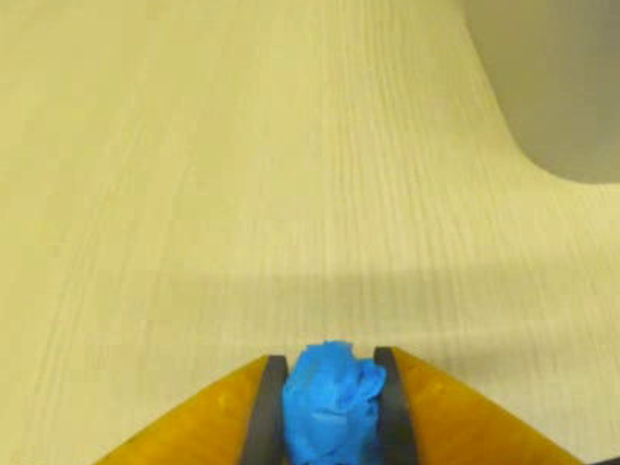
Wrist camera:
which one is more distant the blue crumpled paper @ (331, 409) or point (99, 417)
Point (99, 417)
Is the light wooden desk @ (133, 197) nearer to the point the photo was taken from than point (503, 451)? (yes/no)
No
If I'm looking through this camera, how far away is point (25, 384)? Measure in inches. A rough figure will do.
7 in
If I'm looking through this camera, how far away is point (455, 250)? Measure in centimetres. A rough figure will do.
19 cm
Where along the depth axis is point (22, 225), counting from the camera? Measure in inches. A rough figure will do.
9 in
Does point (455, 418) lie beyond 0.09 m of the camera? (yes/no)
Yes
